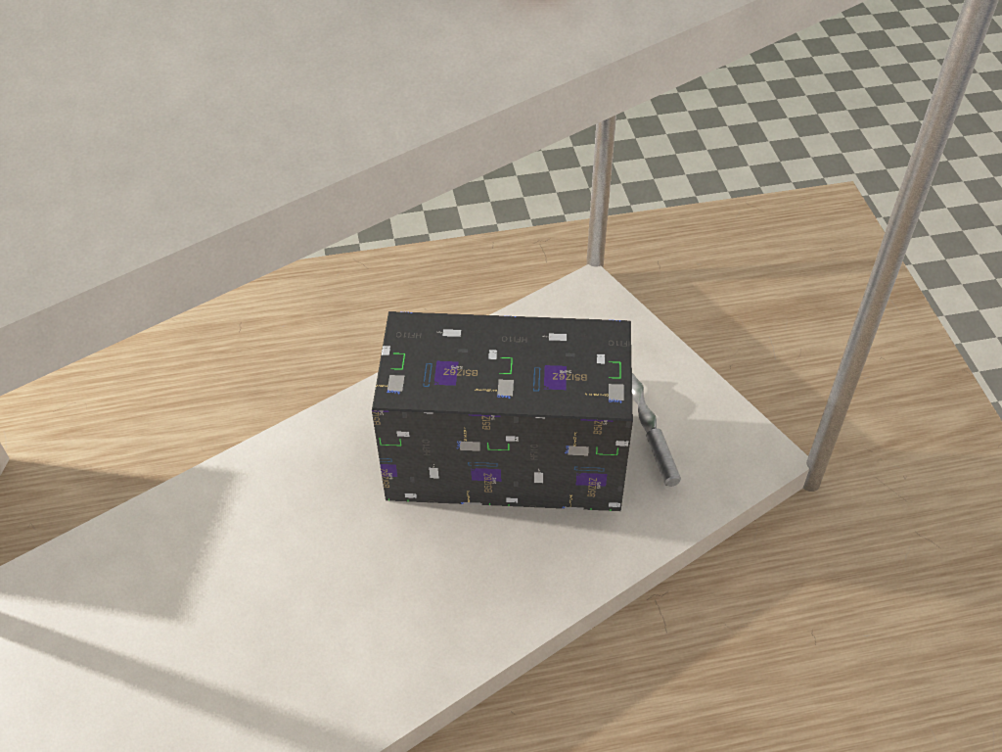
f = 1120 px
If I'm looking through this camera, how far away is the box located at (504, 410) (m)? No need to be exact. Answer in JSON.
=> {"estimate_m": 0.51}
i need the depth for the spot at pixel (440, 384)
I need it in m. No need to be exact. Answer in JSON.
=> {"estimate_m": 0.53}
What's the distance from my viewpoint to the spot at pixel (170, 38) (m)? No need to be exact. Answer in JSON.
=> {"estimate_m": 0.30}
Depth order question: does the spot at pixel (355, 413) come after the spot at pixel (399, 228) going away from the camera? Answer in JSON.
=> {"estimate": false}
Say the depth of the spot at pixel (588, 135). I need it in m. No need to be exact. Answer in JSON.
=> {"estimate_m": 2.09}
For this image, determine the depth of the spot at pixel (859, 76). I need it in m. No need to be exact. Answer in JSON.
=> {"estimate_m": 2.21}
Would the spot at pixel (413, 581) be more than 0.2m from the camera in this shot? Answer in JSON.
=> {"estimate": true}
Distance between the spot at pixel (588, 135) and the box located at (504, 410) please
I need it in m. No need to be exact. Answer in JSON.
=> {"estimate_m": 1.65}
